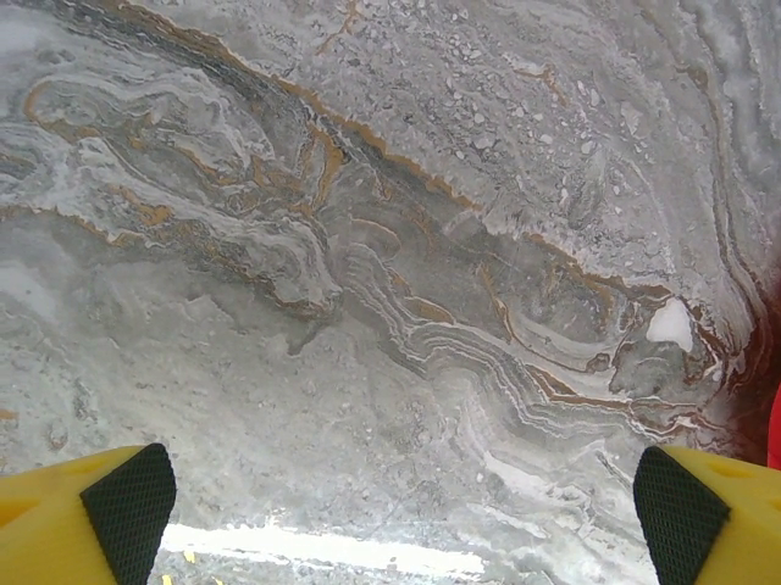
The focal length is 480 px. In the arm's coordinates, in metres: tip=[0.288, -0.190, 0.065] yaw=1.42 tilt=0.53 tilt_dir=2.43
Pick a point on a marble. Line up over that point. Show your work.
Marble: pixel (408, 262)
Where the gripper would land: (351, 410)
Gap right in the picture ~ 0.017 m
Gap up in the picture ~ 0.044 m
Picture right, in the arm's axes = (cos(yaw), sin(yaw)) = (cos(1.42), sin(1.42)) = (0.150, 0.989)
Picture up, in the arm's axes = (-sin(yaw), cos(yaw)) = (-0.989, 0.150)
Move = gap right * picture right + gap up * picture up = 0.017 * (0.150, 0.989) + 0.044 * (-0.989, 0.150) = (-0.041, 0.023) m
Target = tip + move = (0.288, -0.190) + (-0.041, 0.023) = (0.247, -0.167) m
Length of the move = sqrt((-0.041)**2 + 0.023**2) = 0.047 m
Lined up before the move (within 0.02 m)? 0.047 >= 0.02, so no
